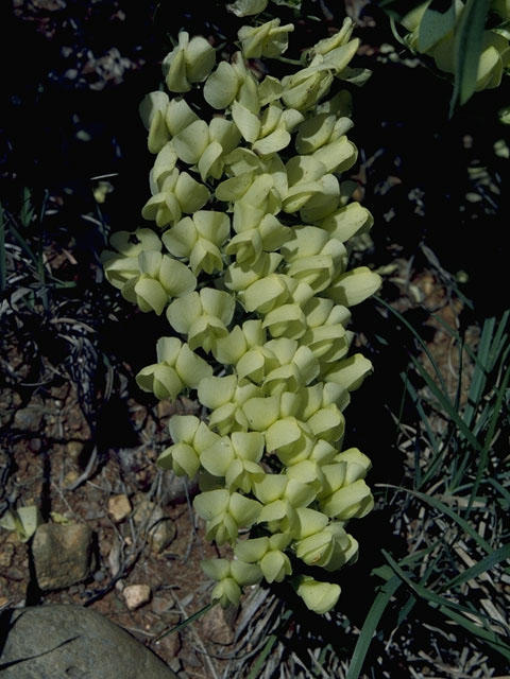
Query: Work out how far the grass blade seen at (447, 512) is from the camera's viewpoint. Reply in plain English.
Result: It's roughly 52.6 centimetres from the lens.
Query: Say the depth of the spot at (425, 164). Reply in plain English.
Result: Maybe 64.7 centimetres.
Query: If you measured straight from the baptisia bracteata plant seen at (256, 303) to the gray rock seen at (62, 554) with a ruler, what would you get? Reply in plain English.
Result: Just about 19.2 centimetres.
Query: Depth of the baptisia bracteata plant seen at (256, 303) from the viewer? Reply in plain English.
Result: Somewhere near 45.0 centimetres.
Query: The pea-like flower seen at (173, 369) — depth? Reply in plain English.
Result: The depth is 45.9 centimetres.
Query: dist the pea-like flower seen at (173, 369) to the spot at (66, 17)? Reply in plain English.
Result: They're about 22.0 centimetres apart.
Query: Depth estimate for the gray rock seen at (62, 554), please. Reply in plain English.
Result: It's roughly 57.5 centimetres from the lens.
